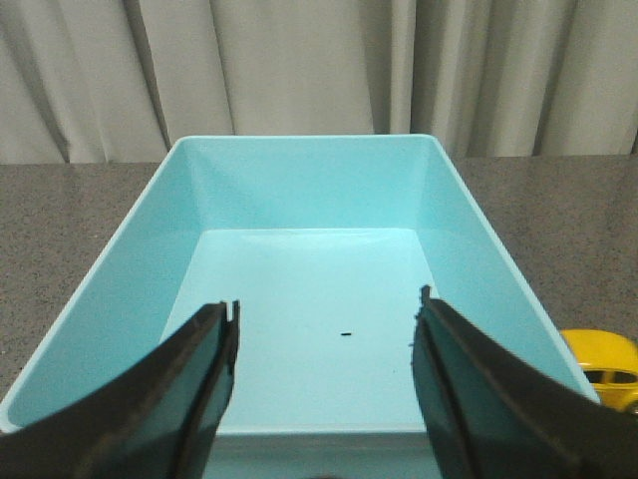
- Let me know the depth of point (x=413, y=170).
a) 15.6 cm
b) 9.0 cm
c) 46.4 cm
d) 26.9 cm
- c
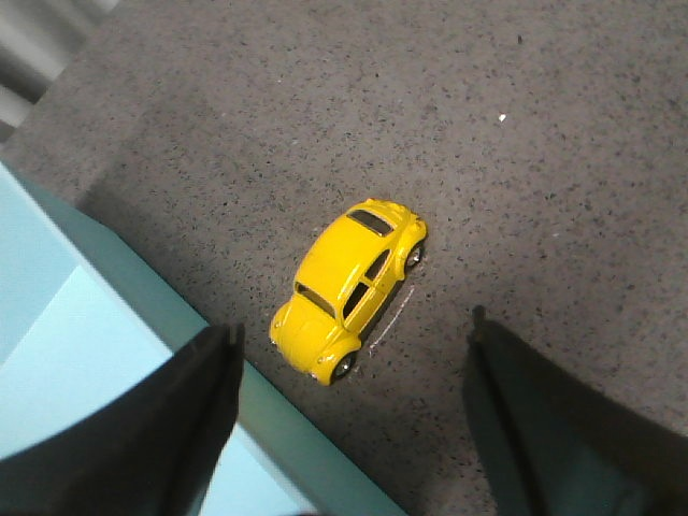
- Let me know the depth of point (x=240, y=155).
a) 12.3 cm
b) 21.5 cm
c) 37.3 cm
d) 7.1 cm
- c
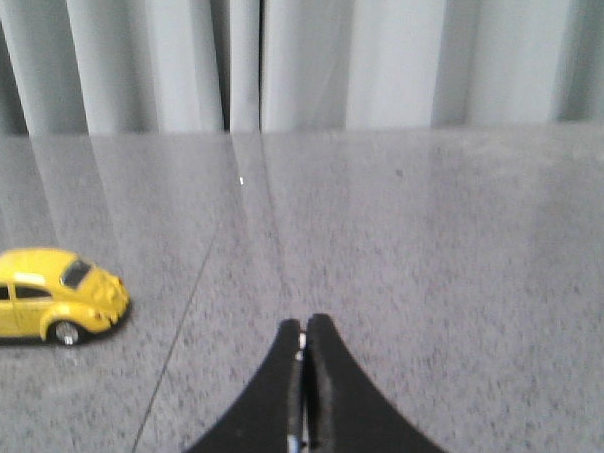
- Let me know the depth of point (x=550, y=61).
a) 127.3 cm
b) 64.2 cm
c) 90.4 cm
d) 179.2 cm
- b
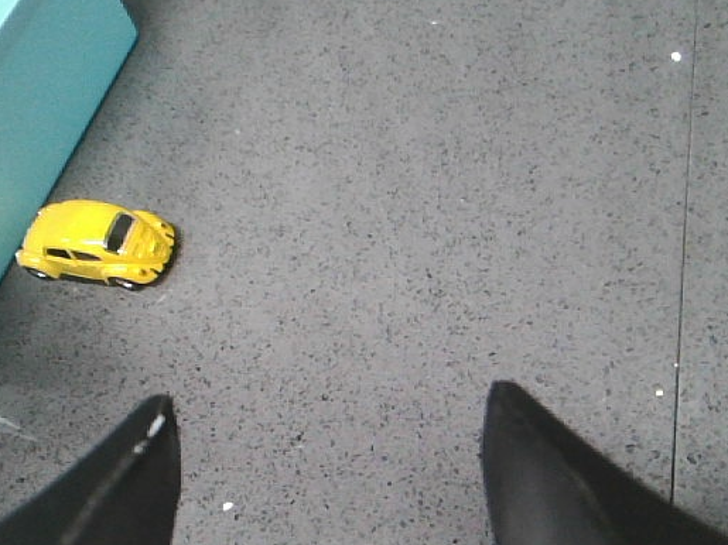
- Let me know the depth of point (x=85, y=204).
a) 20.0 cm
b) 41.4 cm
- b
